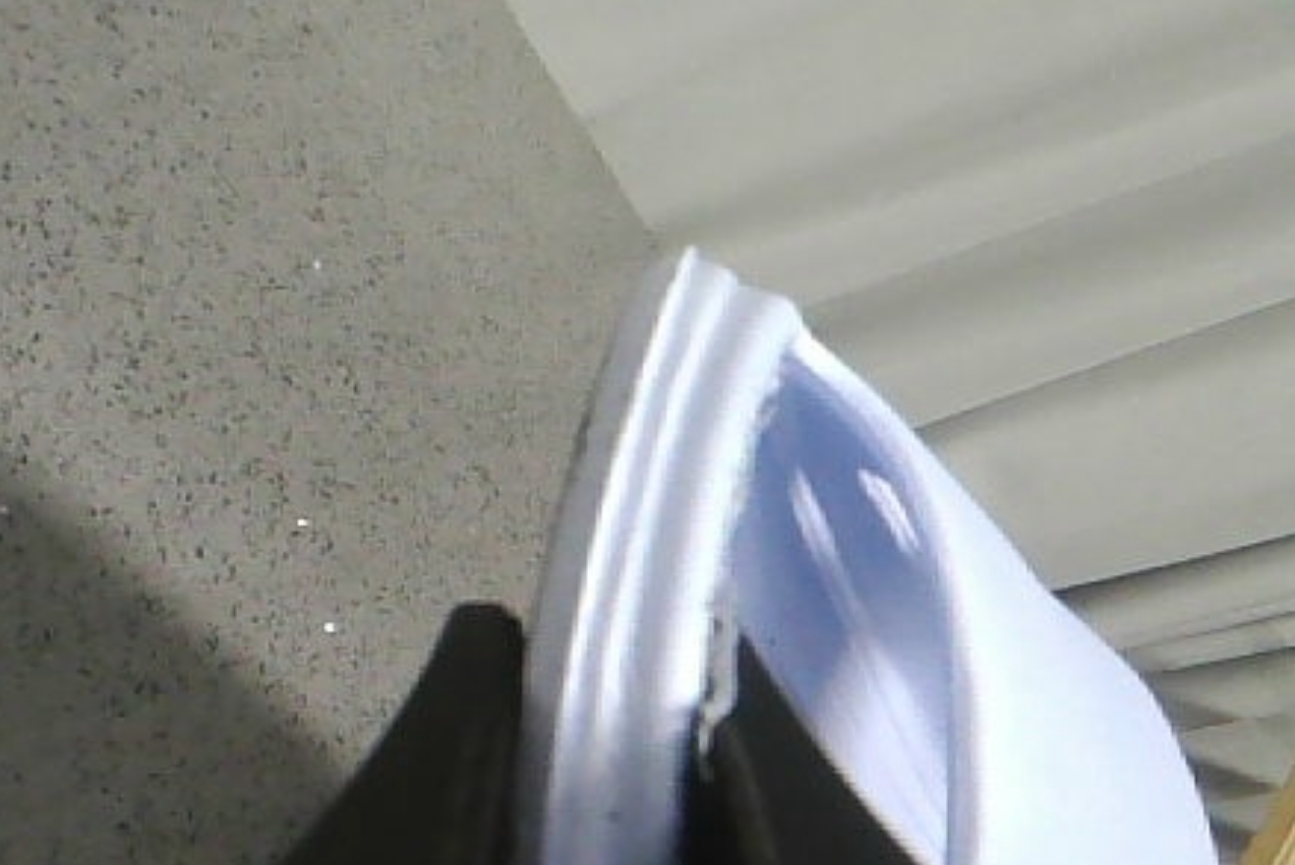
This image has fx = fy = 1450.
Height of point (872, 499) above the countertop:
18 centimeters.
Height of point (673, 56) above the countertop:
5 centimeters.
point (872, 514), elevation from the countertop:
18 centimeters.
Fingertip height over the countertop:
16 centimeters.
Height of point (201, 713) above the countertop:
0 centimeters.
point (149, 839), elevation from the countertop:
0 centimeters.
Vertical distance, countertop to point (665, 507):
18 centimeters.
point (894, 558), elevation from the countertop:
18 centimeters.
